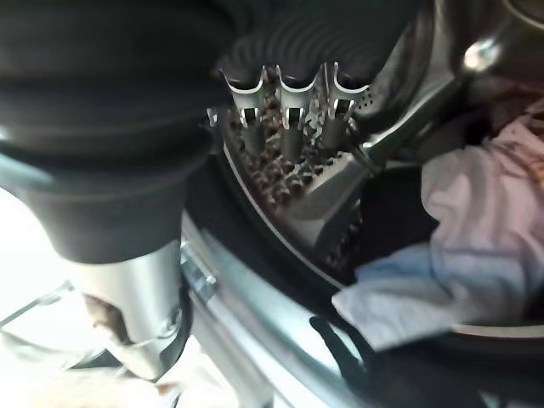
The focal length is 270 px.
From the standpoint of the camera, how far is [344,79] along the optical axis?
0.097 metres

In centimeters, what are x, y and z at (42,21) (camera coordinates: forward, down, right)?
(3.8, -2.8, -3.1)

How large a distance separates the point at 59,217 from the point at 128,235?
1.6 cm

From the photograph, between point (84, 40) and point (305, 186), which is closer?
point (84, 40)

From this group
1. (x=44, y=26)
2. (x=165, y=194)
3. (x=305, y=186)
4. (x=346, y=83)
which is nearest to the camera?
(x=44, y=26)

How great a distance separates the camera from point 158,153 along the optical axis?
61 millimetres

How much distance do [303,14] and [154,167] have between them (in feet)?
0.164

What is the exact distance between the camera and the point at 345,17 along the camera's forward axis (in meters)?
0.065

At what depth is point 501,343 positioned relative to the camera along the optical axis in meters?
0.188

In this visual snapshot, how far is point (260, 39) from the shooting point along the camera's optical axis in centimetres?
6.9

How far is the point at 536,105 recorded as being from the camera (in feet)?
1.121

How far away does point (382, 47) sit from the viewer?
0.249 ft

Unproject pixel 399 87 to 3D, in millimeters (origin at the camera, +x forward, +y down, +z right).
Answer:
(470, -226, 245)

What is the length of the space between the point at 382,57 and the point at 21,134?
9.1cm

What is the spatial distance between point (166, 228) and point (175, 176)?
19 mm

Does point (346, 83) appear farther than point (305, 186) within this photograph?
No

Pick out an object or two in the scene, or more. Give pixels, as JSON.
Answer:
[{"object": "clothes", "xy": [477, 221]}]

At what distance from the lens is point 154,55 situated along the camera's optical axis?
0.160 ft
